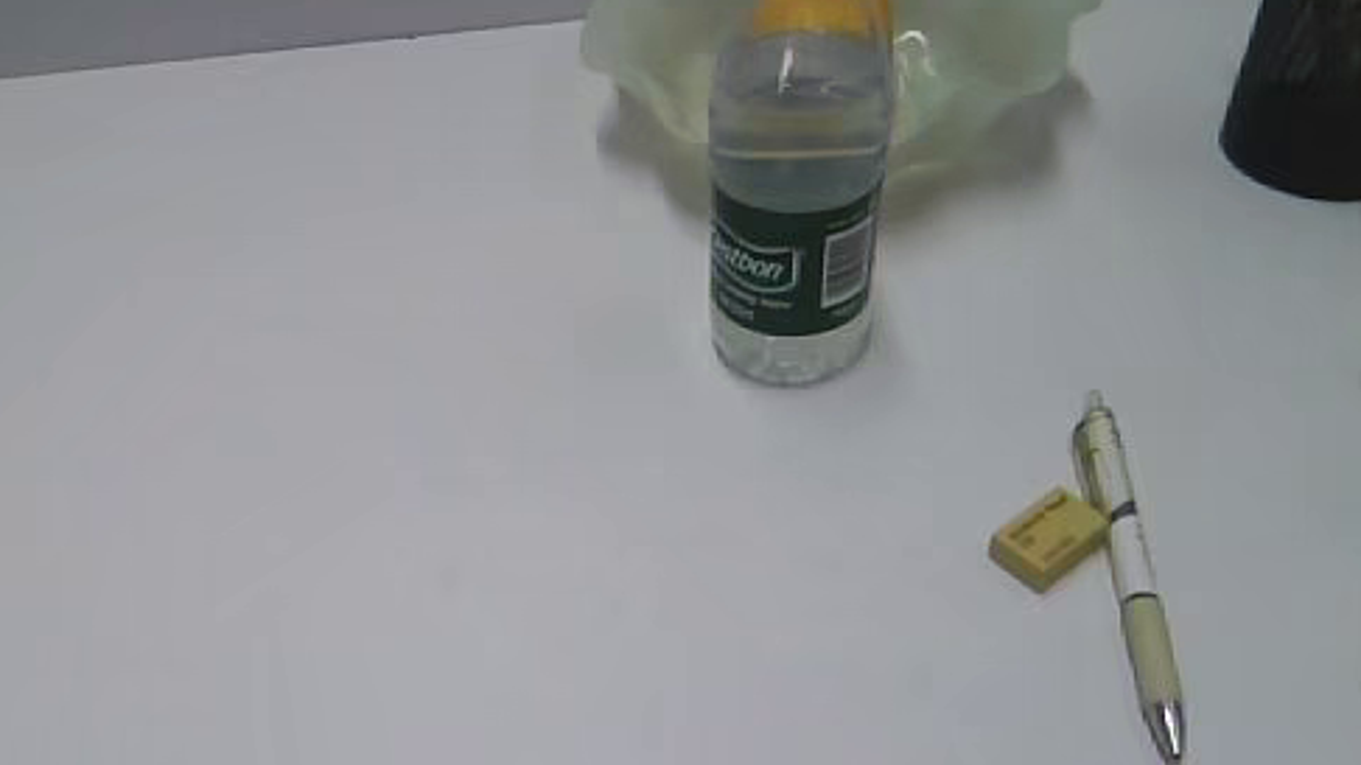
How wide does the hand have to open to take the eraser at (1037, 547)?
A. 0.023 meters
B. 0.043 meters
A.
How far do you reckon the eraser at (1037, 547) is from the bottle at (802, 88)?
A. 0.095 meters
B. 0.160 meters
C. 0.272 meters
B.
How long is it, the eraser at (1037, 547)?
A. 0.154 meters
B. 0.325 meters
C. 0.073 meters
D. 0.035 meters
D.
